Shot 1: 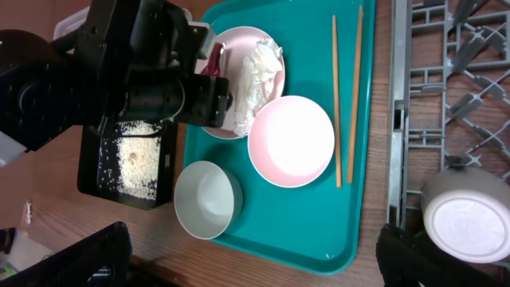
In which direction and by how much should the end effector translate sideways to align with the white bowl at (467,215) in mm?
163 mm right, more or less.
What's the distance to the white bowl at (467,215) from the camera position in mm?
It's about 194 mm away.
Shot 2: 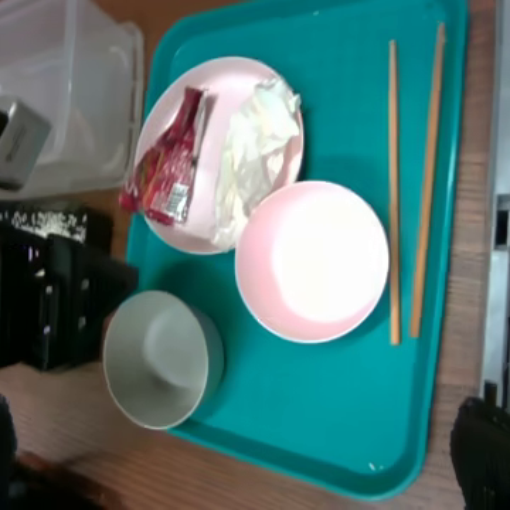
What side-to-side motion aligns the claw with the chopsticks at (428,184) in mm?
Best guess: 145 mm right.
